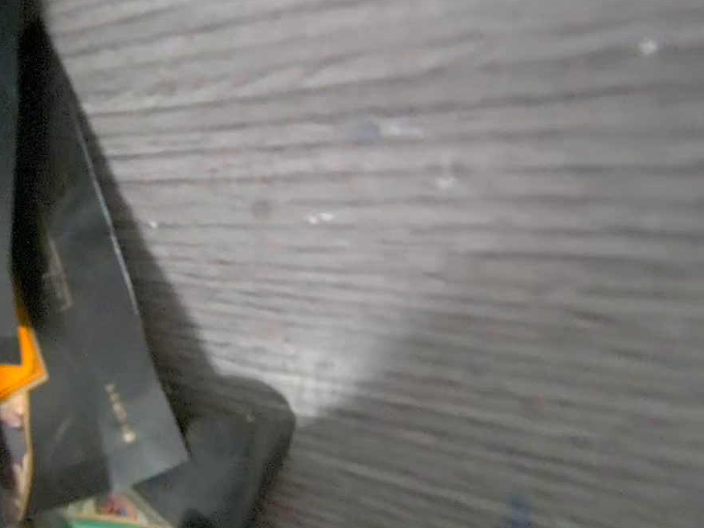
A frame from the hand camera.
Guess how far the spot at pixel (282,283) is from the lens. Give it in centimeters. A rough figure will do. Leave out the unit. 8
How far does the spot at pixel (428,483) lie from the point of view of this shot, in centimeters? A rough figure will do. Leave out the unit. 8
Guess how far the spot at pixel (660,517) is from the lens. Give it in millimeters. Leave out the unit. 71
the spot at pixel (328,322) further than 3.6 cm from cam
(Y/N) Y
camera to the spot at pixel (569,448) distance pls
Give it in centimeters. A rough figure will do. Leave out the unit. 7
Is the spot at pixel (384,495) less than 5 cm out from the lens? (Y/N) N
